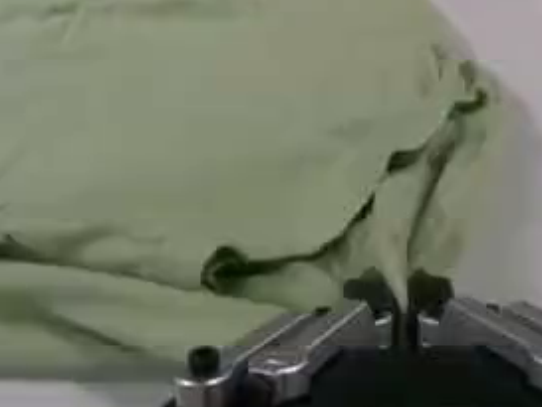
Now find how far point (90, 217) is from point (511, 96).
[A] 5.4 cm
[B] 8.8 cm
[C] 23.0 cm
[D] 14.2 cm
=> [C]
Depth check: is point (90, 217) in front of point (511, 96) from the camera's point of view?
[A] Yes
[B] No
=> [A]
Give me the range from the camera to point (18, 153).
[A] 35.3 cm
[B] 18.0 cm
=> [A]
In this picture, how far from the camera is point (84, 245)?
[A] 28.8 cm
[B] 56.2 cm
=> [A]
